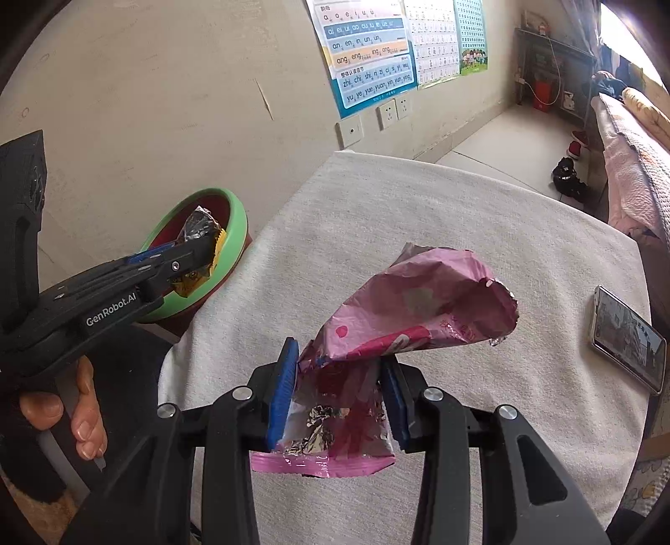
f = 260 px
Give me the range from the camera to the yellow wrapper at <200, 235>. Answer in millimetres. Around 148 millimetres.
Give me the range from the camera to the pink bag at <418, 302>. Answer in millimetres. Around 104 millimetres.
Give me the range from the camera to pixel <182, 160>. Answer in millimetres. Around 422 millimetres.
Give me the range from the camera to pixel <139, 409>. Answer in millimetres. Around 186 millimetres.
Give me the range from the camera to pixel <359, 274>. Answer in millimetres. Around 258 millimetres.
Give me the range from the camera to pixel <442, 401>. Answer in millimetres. Around 70 millimetres.
